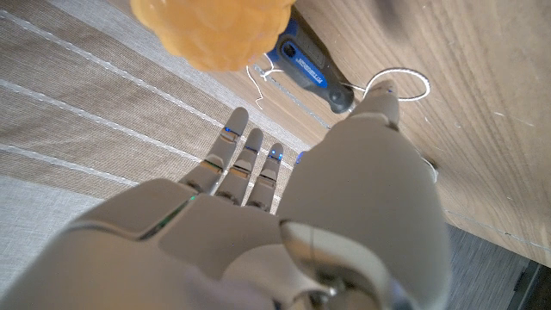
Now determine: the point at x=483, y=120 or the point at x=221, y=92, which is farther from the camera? point at x=221, y=92
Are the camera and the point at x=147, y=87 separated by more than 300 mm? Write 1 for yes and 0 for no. 1
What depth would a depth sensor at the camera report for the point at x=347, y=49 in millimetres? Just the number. 159
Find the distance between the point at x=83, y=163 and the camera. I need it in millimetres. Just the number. 411
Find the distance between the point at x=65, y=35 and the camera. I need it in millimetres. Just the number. 364
